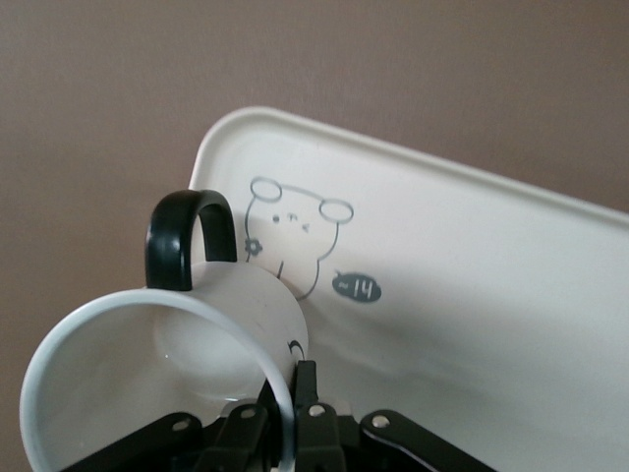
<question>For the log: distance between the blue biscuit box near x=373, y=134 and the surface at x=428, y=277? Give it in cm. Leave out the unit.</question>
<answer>no blue biscuit box in this image</answer>
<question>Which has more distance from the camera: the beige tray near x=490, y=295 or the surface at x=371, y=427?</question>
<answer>beige tray near x=490, y=295</answer>
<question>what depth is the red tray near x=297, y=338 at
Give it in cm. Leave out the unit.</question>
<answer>red tray not found</answer>
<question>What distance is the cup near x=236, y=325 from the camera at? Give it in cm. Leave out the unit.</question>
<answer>12.2</answer>
